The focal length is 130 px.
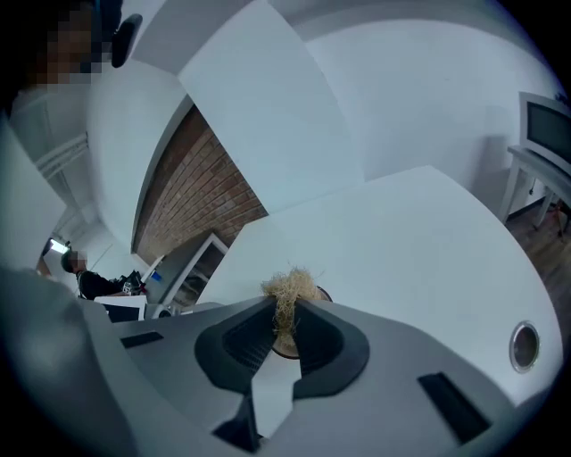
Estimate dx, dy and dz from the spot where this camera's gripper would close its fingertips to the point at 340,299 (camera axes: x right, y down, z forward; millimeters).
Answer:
(93, 60, 90)

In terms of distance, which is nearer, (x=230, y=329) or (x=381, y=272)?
(x=230, y=329)

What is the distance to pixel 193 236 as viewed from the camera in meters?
1.258

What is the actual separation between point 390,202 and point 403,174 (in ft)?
0.528

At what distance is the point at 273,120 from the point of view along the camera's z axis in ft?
1.134

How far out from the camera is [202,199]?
0.888m

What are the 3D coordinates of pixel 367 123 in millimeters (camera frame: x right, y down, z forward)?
(273, -364, 349)

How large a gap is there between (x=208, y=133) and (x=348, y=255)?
0.843 metres

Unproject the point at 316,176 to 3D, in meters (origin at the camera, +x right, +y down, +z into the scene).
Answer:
(0.100, -0.186, 0.440)

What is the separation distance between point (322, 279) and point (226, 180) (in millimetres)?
781

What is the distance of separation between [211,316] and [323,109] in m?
0.478

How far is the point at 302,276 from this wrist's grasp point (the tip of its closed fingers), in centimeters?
2.5

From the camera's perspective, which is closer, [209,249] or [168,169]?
[168,169]

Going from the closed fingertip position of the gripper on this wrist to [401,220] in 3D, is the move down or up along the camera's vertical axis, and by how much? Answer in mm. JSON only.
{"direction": "up", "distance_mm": 73}

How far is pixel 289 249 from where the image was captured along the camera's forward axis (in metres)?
0.356

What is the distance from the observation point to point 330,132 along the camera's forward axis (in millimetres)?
338

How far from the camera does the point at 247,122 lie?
363mm

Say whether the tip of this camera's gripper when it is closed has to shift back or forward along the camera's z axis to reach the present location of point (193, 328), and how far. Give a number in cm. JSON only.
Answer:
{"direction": "back", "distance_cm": 6.0}

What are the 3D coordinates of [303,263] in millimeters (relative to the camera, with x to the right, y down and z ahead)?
(37, 75, 294)

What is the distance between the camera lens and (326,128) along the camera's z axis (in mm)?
334

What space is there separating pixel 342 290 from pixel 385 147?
0.515 m

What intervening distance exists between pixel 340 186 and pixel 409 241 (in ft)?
0.987

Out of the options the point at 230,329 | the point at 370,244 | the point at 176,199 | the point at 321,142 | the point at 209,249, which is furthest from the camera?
the point at 209,249

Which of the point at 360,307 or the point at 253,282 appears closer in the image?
the point at 360,307

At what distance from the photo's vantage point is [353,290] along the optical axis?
19.6 cm

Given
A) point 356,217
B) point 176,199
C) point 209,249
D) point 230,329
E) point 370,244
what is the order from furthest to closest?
point 209,249, point 176,199, point 356,217, point 370,244, point 230,329

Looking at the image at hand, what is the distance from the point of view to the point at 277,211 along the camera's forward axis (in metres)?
0.579
